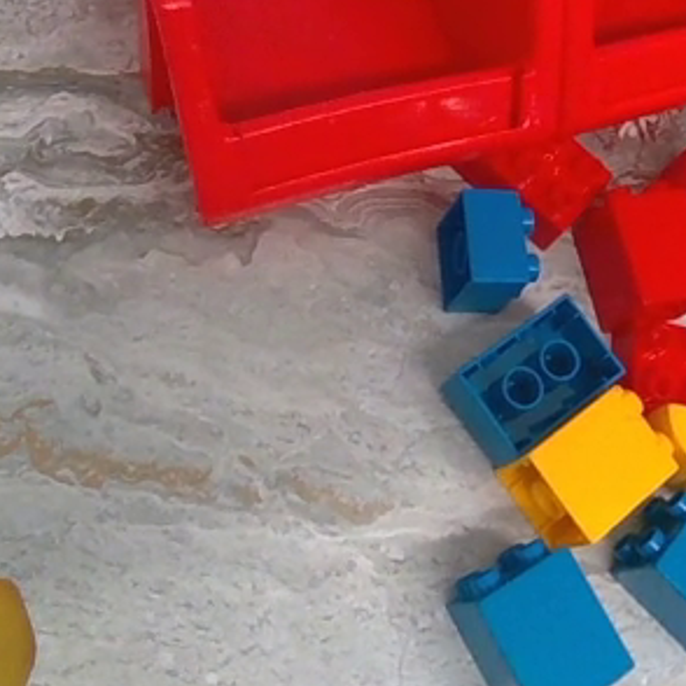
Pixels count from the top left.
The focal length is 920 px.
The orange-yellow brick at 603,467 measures 3.2cm across.
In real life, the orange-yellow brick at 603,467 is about 4.6cm long.
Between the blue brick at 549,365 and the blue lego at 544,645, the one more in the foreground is the blue lego.
